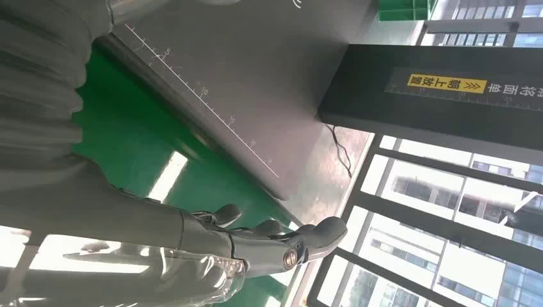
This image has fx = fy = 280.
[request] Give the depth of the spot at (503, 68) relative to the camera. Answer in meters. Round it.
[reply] Around 0.34 meters
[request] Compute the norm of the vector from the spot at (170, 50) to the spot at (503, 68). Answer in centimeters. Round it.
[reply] Around 39 centimeters
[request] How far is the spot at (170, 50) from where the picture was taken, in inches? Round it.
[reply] Around 9 inches
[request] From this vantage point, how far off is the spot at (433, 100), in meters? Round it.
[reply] Around 0.36 meters
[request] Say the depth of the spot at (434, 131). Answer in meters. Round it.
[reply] Around 0.35 meters
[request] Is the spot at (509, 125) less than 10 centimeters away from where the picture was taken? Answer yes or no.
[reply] No
